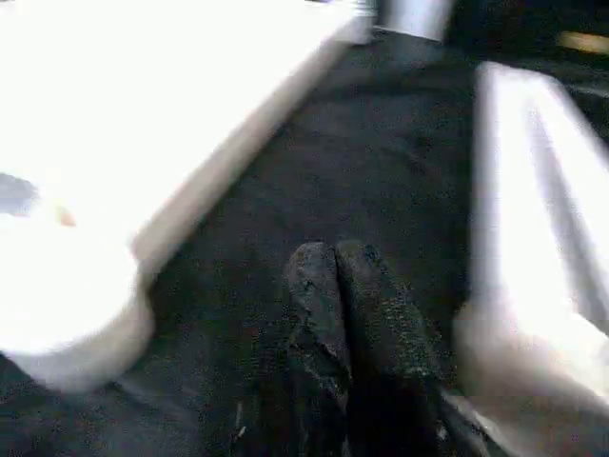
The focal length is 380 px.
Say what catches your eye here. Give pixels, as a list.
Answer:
- legs (534, 238)

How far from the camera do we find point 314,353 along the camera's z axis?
7.9cm
